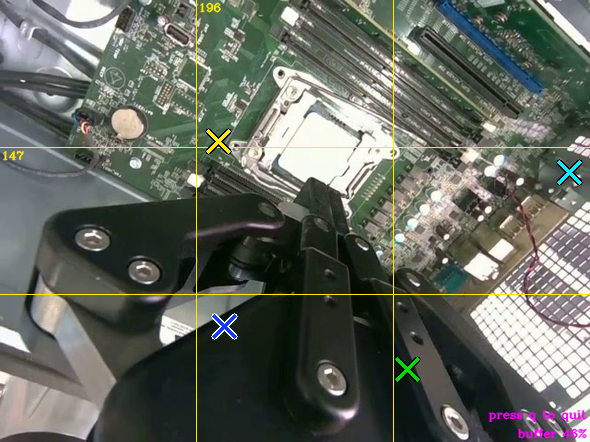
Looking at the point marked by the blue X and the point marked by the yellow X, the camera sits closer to the point marked by the blue X.
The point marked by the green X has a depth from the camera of 0.073 m.
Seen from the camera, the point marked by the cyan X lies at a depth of 0.252 m.
